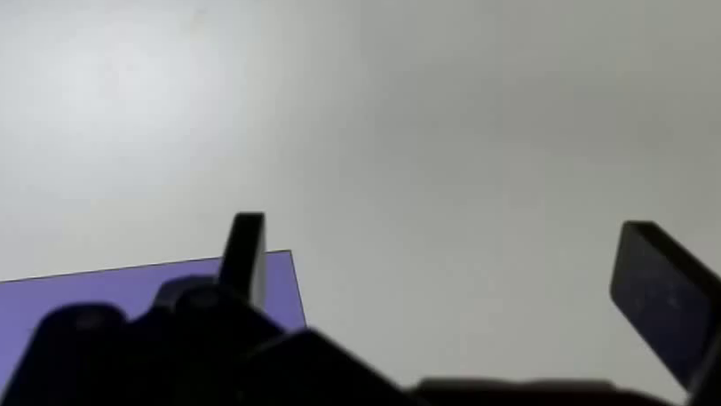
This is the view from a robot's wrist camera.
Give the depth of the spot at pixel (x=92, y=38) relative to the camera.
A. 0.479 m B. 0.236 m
A.

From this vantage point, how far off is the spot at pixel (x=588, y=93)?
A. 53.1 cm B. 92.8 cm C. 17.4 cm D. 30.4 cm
A.

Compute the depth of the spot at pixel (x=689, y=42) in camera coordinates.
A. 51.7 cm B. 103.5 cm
A.

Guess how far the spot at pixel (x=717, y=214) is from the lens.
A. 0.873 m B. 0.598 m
B.

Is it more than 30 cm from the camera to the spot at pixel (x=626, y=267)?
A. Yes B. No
B.

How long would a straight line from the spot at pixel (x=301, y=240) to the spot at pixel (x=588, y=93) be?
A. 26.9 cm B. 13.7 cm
A.

